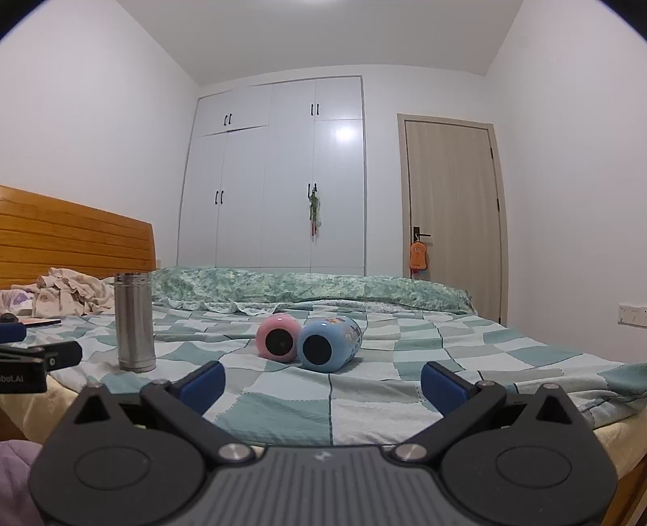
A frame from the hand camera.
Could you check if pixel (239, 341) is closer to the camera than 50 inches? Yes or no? Yes
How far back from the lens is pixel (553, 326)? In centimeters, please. Around 156.7 centimeters
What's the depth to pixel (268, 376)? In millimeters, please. Around 395 millimeters
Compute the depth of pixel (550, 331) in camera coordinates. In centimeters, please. Around 159.8 centimeters
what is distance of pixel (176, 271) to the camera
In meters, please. Around 1.478 meters
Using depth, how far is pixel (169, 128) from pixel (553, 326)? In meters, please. Around 3.527 meters
